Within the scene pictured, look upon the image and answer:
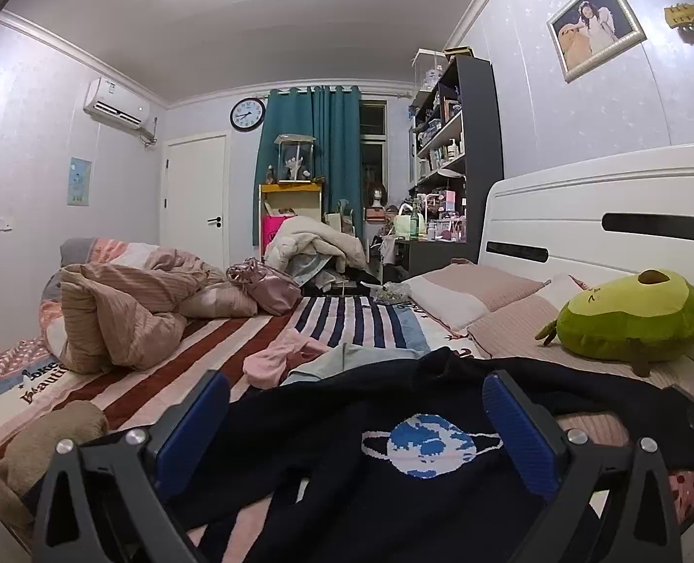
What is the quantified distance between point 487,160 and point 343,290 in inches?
48.97

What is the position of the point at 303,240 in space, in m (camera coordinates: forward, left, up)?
(1.874, 0.277, 0.261)

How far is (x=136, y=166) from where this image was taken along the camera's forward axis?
2495 mm

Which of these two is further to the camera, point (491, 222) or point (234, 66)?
point (234, 66)

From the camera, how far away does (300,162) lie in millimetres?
2796

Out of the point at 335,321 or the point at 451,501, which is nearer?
the point at 451,501

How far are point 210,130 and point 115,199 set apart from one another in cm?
133.6

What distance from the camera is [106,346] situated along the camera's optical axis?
51.7cm

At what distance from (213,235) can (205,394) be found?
3.350 metres

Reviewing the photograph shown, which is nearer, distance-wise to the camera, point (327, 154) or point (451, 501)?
point (451, 501)

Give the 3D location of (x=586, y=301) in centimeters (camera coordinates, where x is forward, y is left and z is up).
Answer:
(46.8, -48.5, -4.0)

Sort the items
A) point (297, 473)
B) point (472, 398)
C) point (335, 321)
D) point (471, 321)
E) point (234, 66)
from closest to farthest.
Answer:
point (297, 473) < point (472, 398) < point (471, 321) < point (335, 321) < point (234, 66)

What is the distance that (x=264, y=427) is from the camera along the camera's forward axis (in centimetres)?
38.5

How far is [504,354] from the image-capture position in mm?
621

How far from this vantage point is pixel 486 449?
0.371 m

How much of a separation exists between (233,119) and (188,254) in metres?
2.477

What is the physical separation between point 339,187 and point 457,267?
1.825 meters

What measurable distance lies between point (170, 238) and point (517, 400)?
3712 mm

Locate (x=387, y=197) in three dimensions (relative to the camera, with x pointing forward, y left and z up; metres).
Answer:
(3.070, -0.422, 0.892)

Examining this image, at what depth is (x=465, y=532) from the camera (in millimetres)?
223

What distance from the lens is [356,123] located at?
283.8 centimetres

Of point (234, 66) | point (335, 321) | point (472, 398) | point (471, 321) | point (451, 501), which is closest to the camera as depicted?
point (451, 501)

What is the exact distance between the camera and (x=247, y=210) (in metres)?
3.044
